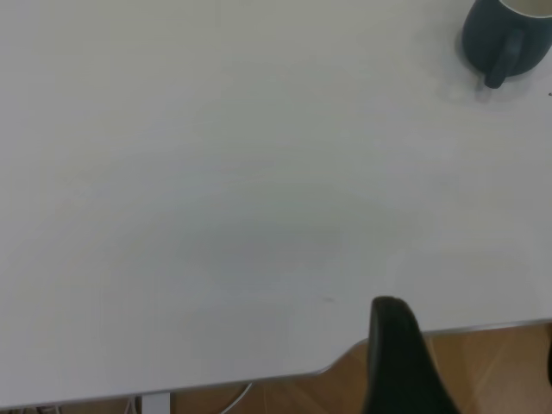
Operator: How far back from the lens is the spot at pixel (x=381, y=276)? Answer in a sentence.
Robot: From the lens, the spot at pixel (x=381, y=276) is about 452 millimetres away.
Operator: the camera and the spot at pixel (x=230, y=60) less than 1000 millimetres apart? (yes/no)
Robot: yes
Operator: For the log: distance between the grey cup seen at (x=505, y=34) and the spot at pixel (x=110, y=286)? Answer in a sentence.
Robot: Taking depth into account, the grey cup seen at (x=505, y=34) and the spot at pixel (x=110, y=286) are 397 millimetres apart.
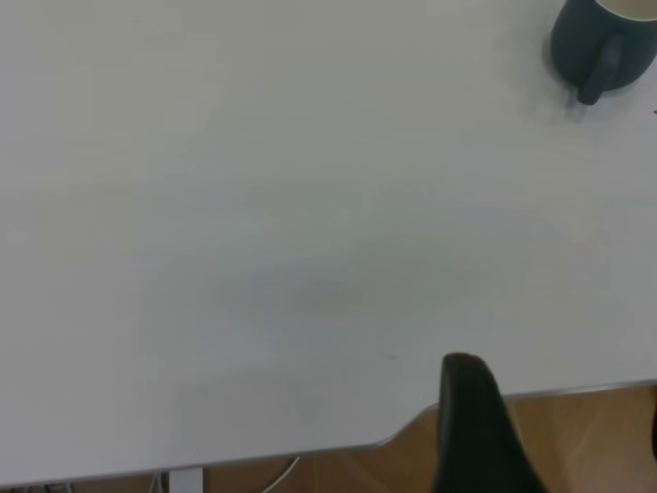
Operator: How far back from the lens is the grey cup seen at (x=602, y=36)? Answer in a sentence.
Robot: From the lens, the grey cup seen at (x=602, y=36) is about 458 millimetres away.
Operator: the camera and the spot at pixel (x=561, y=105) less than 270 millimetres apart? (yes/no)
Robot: no
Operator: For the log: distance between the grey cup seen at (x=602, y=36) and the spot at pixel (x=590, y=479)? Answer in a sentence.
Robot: Taking depth into account, the grey cup seen at (x=602, y=36) and the spot at pixel (x=590, y=479) are 1124 millimetres apart.
